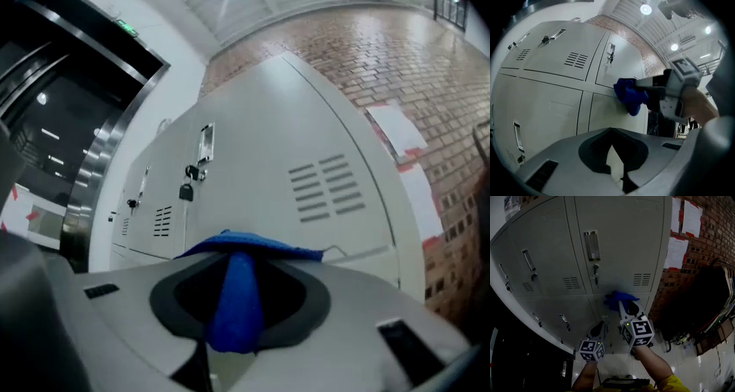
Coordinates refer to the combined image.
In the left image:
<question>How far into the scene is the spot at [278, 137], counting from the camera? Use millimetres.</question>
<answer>167</answer>
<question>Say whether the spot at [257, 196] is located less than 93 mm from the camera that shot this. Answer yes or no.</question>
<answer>No.</answer>
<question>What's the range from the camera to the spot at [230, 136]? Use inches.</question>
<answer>8</answer>
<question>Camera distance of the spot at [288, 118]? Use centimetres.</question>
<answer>17</answer>
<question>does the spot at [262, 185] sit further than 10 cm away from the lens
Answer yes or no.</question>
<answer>Yes.</answer>
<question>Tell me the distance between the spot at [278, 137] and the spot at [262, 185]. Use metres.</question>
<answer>0.07</answer>
